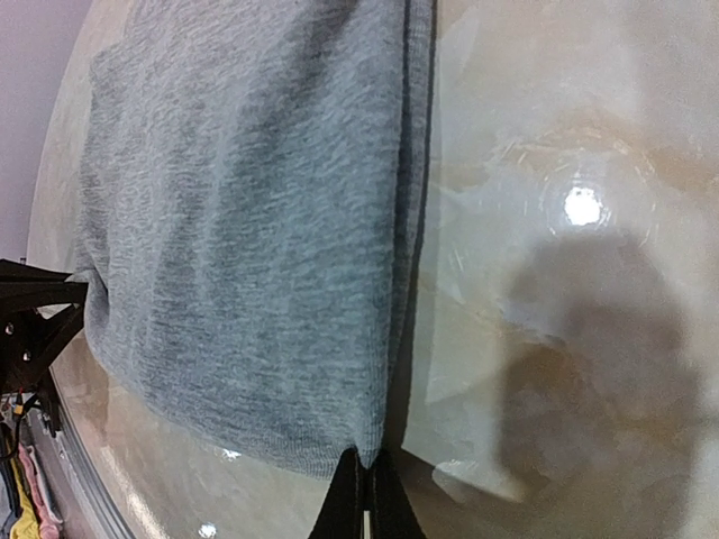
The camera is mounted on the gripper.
real distance pixel 618,313 to pixel 428,396 ... 4.8 centimetres
farthest of pixel 439,336 and pixel 153,450 ... pixel 153,450
larger camera distance pixel 618,313 or pixel 256,27 ... pixel 256,27
pixel 439,336 to pixel 619,76 dist ... 7.4 centimetres
Euclidean distance pixel 582,401 to pixel 153,450 ... 20.3 centimetres
deeper of pixel 619,76 and pixel 428,396 ... pixel 428,396
pixel 582,401 distance from lens ... 7.0 centimetres
